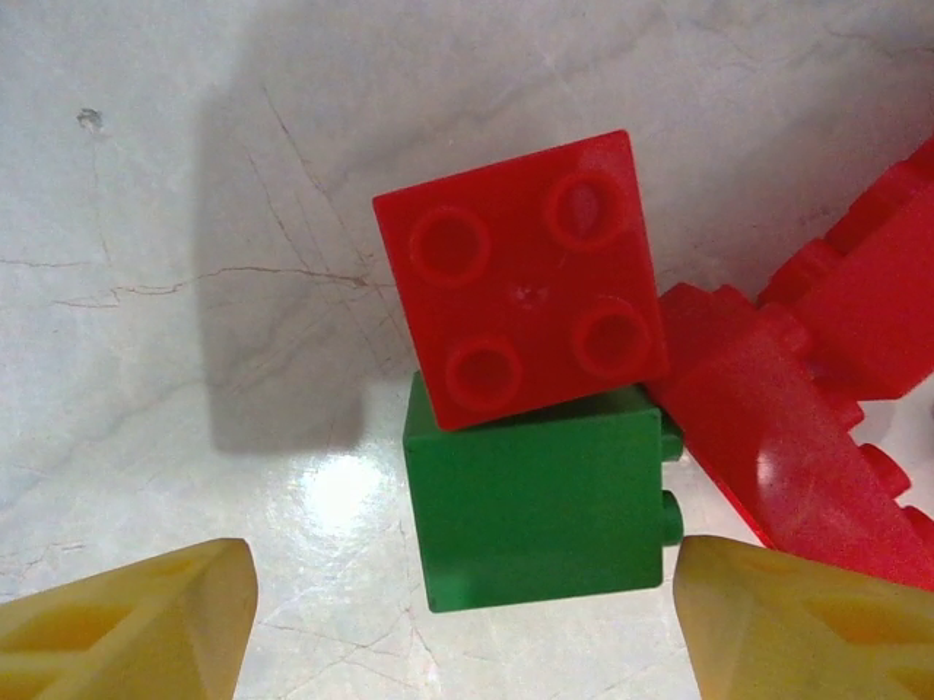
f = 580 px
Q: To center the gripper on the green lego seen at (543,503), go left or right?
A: Right.
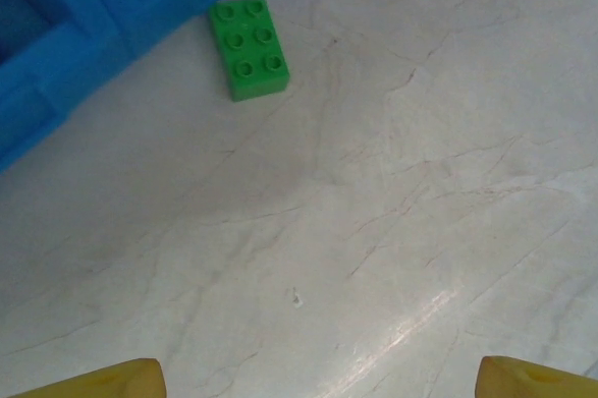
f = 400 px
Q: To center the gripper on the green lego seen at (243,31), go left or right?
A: Left.
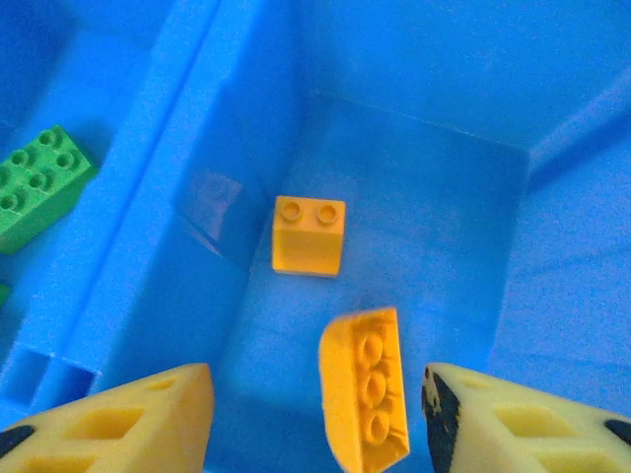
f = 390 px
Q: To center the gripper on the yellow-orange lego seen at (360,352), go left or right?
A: Right.
